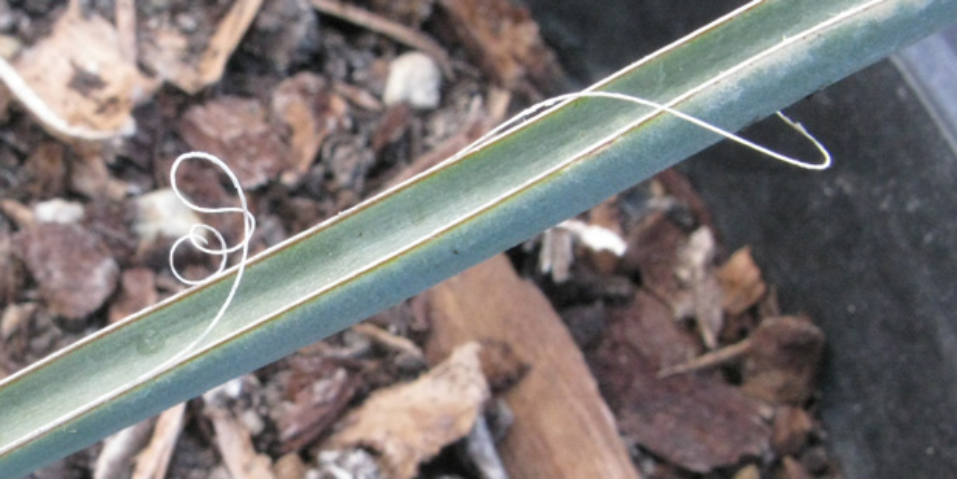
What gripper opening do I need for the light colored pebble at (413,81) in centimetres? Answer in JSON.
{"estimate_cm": 1.0}
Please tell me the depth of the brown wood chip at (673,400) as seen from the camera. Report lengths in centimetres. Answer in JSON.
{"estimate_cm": 21.1}
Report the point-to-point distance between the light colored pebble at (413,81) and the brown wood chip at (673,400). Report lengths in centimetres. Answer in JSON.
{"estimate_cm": 7.6}
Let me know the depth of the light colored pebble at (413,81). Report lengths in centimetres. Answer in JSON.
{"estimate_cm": 23.1}
